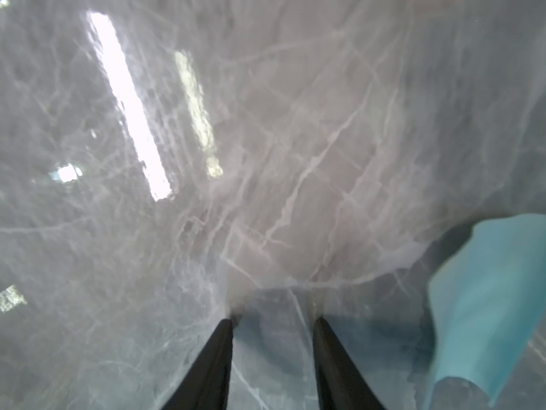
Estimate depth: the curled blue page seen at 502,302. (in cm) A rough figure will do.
9 cm.

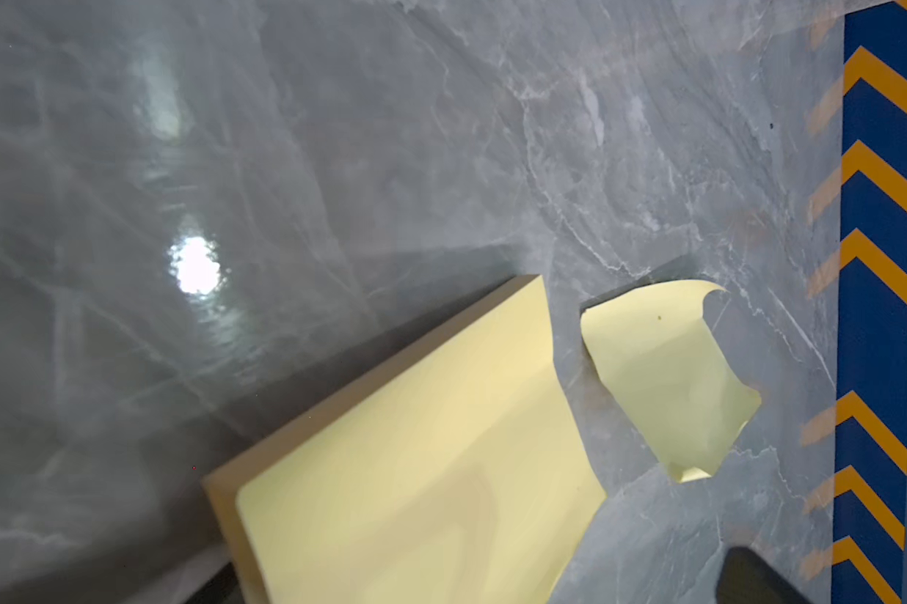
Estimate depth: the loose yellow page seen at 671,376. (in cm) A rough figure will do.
21 cm.

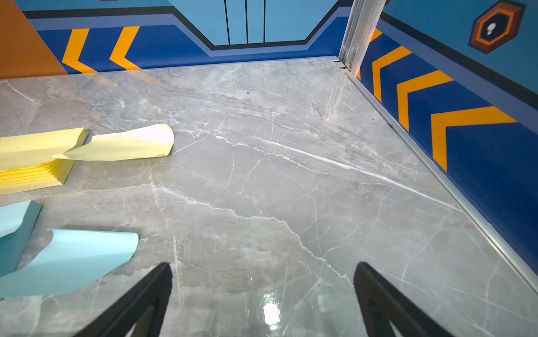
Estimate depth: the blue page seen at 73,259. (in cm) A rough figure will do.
15 cm.

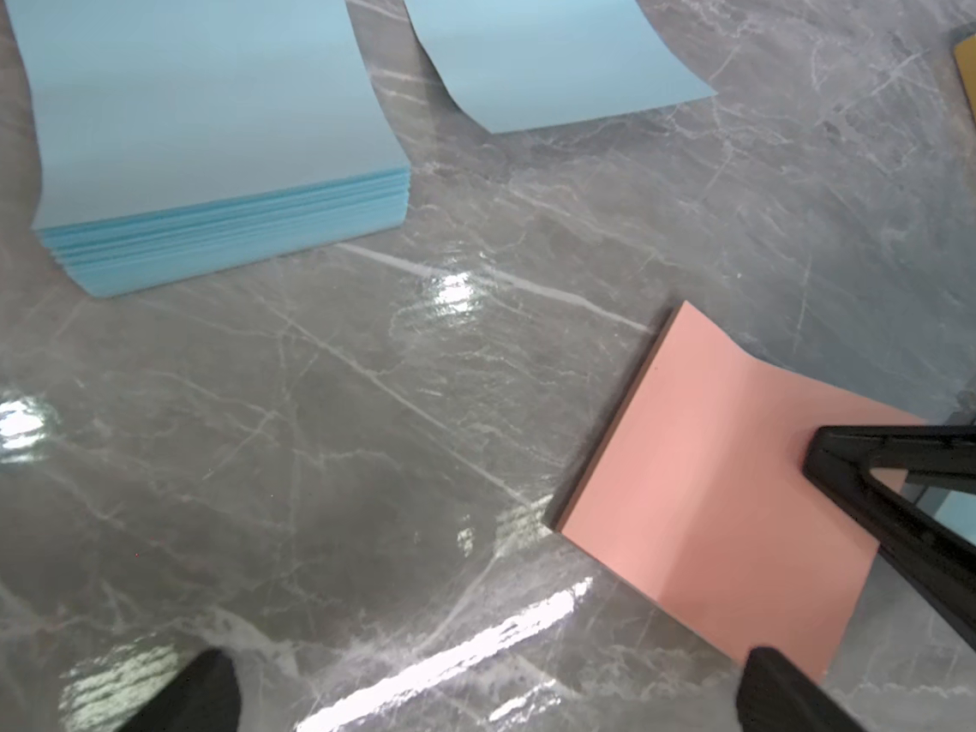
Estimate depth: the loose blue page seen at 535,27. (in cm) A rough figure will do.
17 cm.

